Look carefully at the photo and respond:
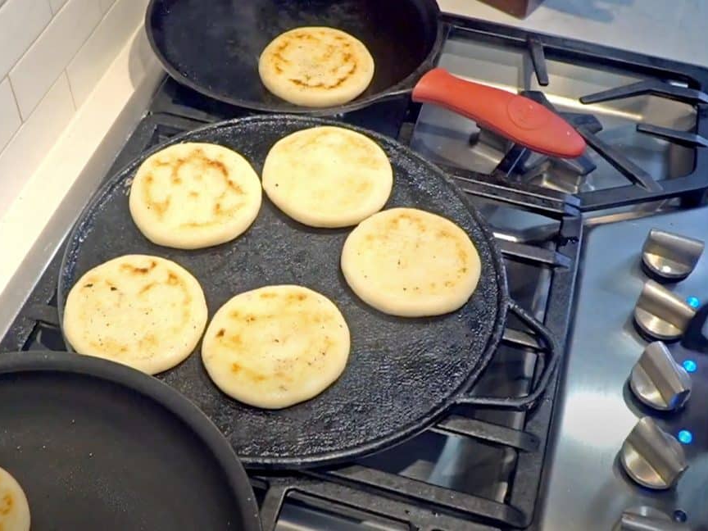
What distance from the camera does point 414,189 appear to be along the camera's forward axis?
1043 mm

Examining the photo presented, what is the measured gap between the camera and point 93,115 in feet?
3.57

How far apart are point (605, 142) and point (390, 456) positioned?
532 mm

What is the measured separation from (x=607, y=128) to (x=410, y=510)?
26.9 inches

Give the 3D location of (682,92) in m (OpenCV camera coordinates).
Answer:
(0.46, -0.24, 1.19)

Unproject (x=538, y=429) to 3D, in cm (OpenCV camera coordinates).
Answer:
(18, 16, 85)

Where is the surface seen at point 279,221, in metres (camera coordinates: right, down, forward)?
(-0.09, -0.05, 1.02)

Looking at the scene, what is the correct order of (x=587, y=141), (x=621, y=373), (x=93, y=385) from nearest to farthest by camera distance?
1. (x=93, y=385)
2. (x=621, y=373)
3. (x=587, y=141)

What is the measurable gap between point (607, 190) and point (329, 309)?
0.40 meters

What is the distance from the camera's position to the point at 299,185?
102 centimetres

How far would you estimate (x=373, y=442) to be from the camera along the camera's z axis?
2.70 ft

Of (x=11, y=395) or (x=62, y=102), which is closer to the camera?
(x=11, y=395)

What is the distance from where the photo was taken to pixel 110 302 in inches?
35.1

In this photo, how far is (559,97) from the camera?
49.1 inches

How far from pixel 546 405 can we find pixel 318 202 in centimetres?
35

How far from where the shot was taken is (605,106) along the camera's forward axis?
1.25m

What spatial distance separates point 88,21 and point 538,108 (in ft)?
1.87

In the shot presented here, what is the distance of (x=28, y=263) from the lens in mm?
944

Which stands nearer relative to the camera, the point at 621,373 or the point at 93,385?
the point at 93,385

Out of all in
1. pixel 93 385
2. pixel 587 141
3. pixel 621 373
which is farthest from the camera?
pixel 587 141

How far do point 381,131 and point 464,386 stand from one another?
44cm

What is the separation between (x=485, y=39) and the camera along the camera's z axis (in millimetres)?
1258

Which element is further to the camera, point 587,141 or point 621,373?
point 587,141
